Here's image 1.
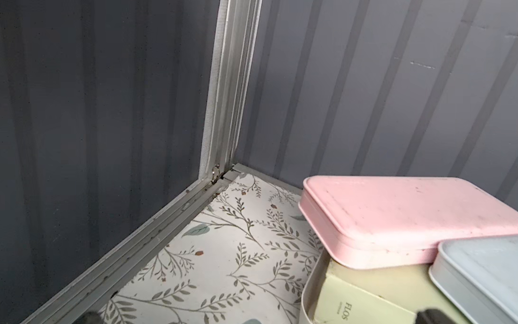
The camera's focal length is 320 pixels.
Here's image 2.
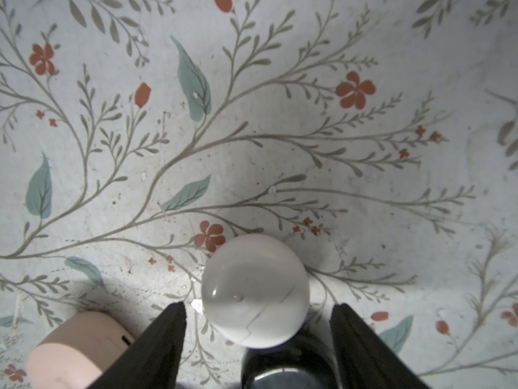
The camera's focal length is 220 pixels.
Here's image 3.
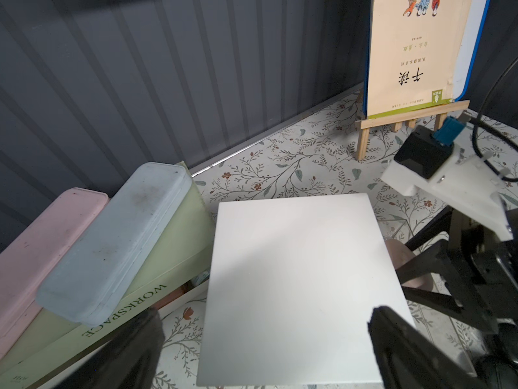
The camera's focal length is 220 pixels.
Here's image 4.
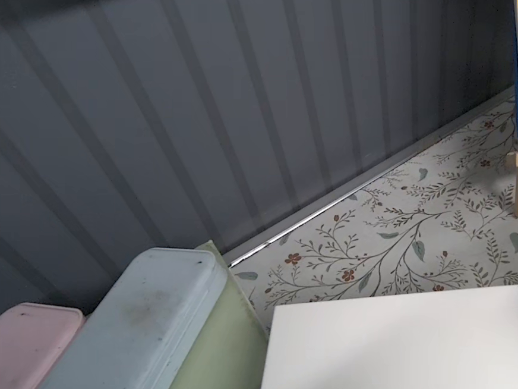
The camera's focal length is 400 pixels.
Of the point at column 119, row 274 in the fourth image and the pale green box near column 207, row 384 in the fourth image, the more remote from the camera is the point at column 119, row 274 in the fourth image.
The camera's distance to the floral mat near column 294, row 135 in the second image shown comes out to ten centimetres.
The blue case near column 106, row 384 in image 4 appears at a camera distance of thirty centimetres.
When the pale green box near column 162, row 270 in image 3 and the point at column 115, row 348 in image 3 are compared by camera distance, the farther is the pale green box near column 162, row 270 in image 3.
